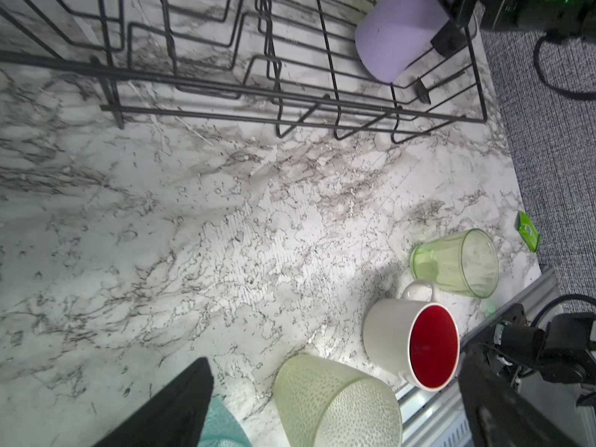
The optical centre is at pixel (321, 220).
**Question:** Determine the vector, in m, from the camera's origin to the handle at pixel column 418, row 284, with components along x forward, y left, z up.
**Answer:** (0.333, -0.117, -0.071)

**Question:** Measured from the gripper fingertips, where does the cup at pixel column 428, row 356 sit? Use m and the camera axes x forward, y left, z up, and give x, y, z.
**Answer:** (0.208, -0.119, -0.095)

